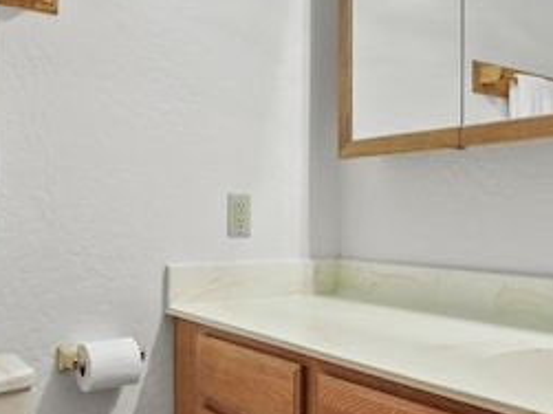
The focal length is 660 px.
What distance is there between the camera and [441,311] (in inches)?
61.1

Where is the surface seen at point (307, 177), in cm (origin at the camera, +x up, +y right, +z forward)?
(8, 9, 187)

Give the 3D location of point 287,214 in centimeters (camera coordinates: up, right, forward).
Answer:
(-2, 4, 183)

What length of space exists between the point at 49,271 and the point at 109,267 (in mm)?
131

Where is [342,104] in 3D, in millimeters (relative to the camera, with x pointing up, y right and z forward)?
(277, 185, 1791)

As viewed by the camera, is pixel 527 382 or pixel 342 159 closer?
pixel 527 382

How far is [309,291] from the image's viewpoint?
1.85m

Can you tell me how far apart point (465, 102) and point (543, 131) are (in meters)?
0.25

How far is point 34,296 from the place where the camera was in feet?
4.82

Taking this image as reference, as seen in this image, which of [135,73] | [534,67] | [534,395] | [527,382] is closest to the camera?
[534,395]

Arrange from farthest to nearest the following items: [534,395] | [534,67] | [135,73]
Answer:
[135,73] > [534,67] > [534,395]

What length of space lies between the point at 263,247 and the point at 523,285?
0.70m

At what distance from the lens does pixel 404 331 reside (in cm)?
130

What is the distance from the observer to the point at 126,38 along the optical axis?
5.21ft

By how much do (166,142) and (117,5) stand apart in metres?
0.33

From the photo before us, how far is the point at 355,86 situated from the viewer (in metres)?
1.77

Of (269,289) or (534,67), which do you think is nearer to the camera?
(534,67)

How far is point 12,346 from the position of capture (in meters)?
1.44

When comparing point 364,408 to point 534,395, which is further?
point 364,408

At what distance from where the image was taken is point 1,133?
4.72 ft

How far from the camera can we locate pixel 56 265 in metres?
1.49

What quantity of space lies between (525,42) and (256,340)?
2.73 ft

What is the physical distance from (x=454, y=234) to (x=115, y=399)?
90cm
